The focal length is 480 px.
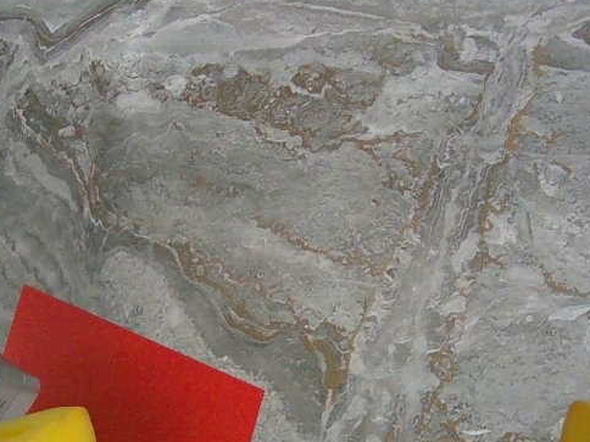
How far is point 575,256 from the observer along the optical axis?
173 millimetres

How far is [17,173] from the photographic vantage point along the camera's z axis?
1.142ft

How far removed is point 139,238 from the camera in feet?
0.922

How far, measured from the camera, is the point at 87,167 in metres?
0.314

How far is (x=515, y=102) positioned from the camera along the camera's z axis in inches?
7.67

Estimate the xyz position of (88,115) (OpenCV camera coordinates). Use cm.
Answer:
(-13.5, -6.9, 32.3)

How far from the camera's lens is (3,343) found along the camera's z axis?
1.056 feet

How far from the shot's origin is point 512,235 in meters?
0.185

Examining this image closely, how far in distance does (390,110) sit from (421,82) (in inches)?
0.72

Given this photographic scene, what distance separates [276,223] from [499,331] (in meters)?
0.115

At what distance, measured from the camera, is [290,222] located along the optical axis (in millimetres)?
235

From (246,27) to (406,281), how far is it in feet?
0.553

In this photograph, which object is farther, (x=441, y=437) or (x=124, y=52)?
(x=124, y=52)

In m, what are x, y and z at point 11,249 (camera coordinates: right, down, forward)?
(-0.194, 0.020, 0.336)

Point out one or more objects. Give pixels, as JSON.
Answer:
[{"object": "sheet", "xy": [140, 418]}]

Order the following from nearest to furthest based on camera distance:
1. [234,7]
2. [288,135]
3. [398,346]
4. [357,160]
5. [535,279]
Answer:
1. [535,279]
2. [398,346]
3. [357,160]
4. [288,135]
5. [234,7]

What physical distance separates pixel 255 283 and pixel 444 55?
139 millimetres

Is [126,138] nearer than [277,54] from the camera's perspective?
No
